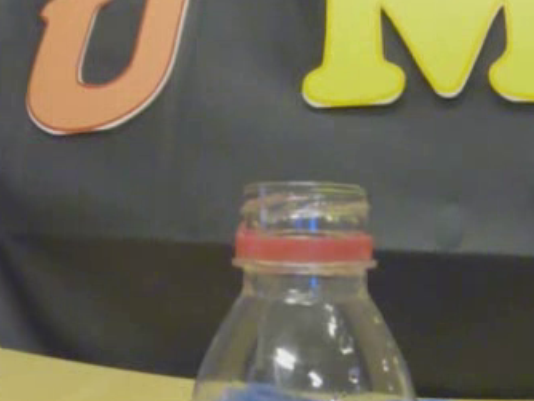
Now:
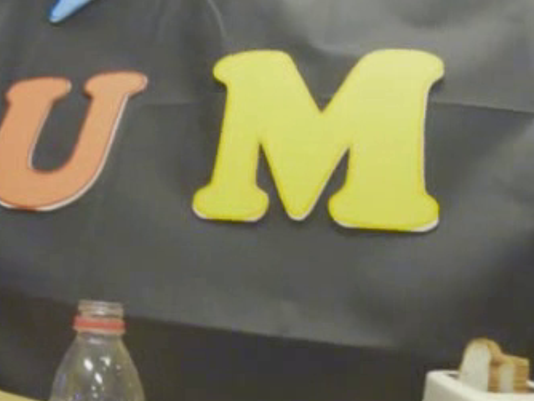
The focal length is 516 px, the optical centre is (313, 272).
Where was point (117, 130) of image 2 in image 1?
[186, 21]
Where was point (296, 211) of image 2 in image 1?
[446, 86]
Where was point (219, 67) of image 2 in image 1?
out of view
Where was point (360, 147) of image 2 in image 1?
[516, 4]
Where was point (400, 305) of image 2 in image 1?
out of view
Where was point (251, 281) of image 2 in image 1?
[400, 183]
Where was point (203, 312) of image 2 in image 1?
hidden
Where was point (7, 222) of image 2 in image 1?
[62, 152]
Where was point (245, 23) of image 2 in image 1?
out of view
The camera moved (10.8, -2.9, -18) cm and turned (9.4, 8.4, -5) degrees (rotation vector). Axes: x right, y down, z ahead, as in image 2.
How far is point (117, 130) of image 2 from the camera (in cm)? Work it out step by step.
In image 1: (186, 21)
Lens distortion: too large to triangulate
Depth ≈ 87.1 cm
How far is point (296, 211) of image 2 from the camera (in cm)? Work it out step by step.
In image 1: (446, 86)
Lens distortion: too large to triangulate
Depth ≈ 74.4 cm
